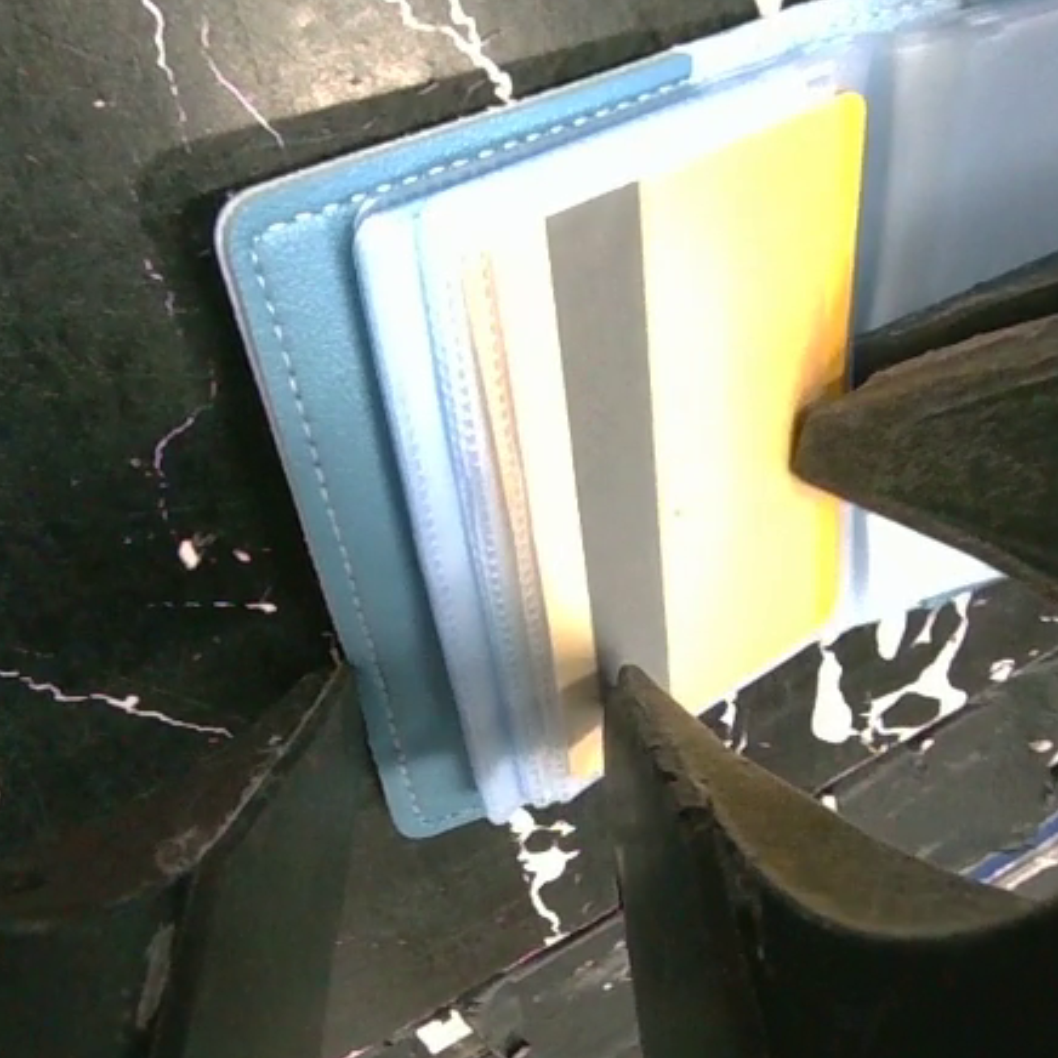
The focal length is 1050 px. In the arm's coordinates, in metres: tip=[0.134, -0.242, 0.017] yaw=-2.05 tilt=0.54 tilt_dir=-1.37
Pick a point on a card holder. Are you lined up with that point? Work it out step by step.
Card holder: at (294, 423)
Spot straight below the gripper: (474, 676)
Offset right in the picture ≈ -0.022 m
Offset up in the picture ≈ 0.044 m
Picture right, in the arm's axes = (cos(yaw), sin(yaw)) = (cos(-2.05), sin(-2.05)) = (-0.461, -0.887)
Picture up, in the arm's axes = (-sin(yaw), cos(yaw)) = (0.887, -0.461)
Move = offset right × picture right + offset up × picture up = -0.022 × (-0.461, -0.887) + 0.044 × (0.887, -0.461) = (0.049, -0.001) m
Goal = tip + move = (0.134, -0.242) + (0.049, -0.001) = (0.183, -0.243) m
Length of the move = √(0.049² + (-0.001)²) = 0.049 m
Lined up (within 0.02 m)? 0.049 ≥ 0.02, so no
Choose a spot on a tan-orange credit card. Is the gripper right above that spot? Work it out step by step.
Tan-orange credit card: at (743, 372)
Spot straight below the gripper: (474, 676)
Offset right in the picture ≈ 0.037 m
Offset up in the picture ≈ 0.042 m
Picture right, in the arm's axes = (cos(yaw), sin(yaw)) = (cos(-2.05), sin(-2.05)) = (-0.461, -0.887)
Picture up, in the arm's axes = (-sin(yaw), cos(yaw)) = (0.887, -0.461)
Move = offset right × picture right + offset up × picture up = 0.037 × (-0.461, -0.887) + 0.042 × (0.887, -0.461) = (0.020, -0.052) m
Goal = tip + move = (0.134, -0.242) + (0.020, -0.052) = (0.154, -0.294) m
Length of the move = √(0.020² + (-0.052)²) = 0.056 m
Lined up (within 0.02 m)? 0.056 ≥ 0.02, so no
